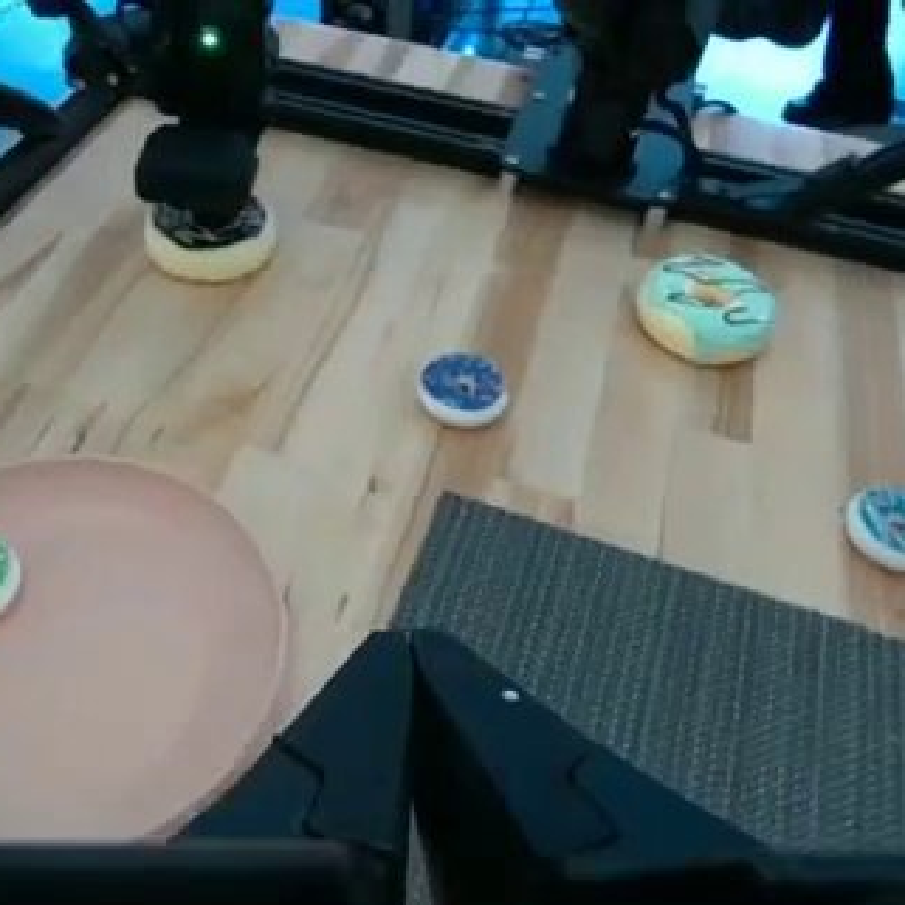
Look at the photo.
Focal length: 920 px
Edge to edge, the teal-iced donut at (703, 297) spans 3in.
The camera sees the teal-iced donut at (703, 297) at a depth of 22in.
